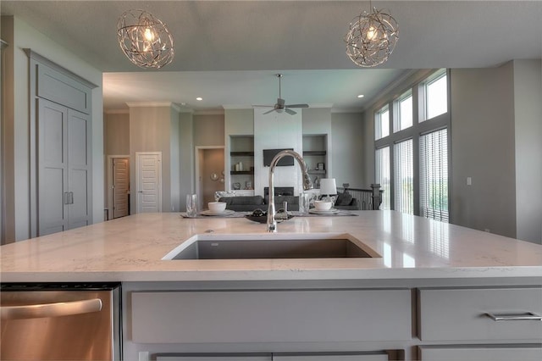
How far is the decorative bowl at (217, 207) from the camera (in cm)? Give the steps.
Edge pixels: (208, 207), (226, 207)
Physical size ≈ 13.2 cm
Size in the image = 226 - 208 = 18 px
Focal length ≈ 270 px
Depth = focal length × physical size / size in the image = 270 × 13.2 / 18 = 198.0 cm
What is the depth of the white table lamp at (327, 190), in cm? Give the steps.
Edge pixels: (333, 178), (333, 202)
Physical size ≈ 37.1 cm
Size in the image = 202 - 178 = 24 px
Depth = focal length × physical size / size in the image = 270 × 37.1 / 24 = 417.4 cm
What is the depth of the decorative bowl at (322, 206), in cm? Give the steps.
Edge pixels: (313, 204), (332, 205)
Physical size ≈ 14.3 cm
Size in the image = √((332 - 313)² + (205 - 204)²) = 19 px
Depth = focal length × physical size / size in the image = 270 × 14.3 / 19 = 203.2 cm
